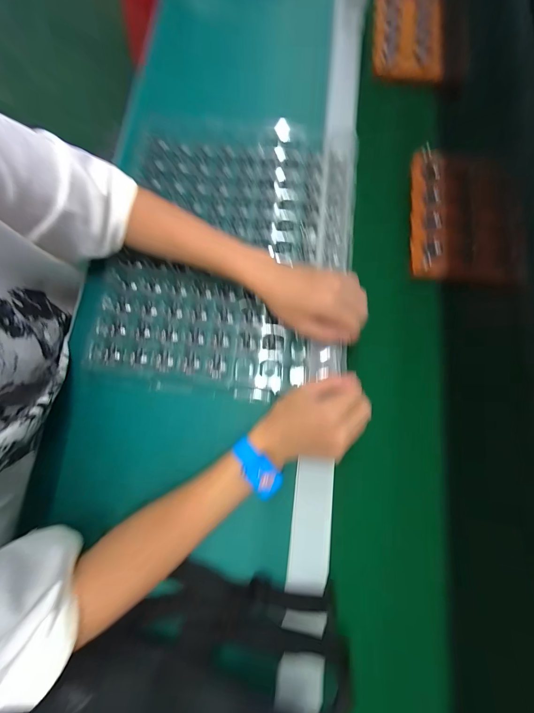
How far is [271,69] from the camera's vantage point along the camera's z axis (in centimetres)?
71.6

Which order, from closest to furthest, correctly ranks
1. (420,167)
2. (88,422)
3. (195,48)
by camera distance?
(88,422)
(420,167)
(195,48)

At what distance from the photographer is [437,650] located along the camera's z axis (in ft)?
1.728

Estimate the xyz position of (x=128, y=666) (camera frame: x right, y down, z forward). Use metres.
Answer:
(-0.121, 0.271, 0.258)

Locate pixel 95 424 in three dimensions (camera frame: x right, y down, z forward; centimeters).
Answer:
(-20.5, 8.2, 35.3)

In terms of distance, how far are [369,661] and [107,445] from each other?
59.3 centimetres

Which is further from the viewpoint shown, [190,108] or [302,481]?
[190,108]

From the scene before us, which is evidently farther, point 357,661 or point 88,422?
point 357,661

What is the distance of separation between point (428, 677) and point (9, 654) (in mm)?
635

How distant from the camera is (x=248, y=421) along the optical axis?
355 mm

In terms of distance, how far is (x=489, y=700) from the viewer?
0.463m

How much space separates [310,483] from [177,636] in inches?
7.46

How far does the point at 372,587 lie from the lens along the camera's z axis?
35.8cm

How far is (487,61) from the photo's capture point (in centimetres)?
80.5

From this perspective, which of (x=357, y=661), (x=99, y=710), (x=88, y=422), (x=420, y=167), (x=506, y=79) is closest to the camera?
(x=99, y=710)

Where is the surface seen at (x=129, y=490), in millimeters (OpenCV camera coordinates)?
(-163, 158, 349)

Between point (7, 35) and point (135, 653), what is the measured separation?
6.204ft

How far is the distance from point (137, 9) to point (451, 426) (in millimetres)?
1345

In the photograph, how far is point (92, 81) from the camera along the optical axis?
1107 millimetres

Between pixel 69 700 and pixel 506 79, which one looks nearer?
pixel 69 700

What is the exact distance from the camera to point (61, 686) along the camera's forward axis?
0.240 meters

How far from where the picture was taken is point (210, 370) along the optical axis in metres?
0.350

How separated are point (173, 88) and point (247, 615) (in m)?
1.314
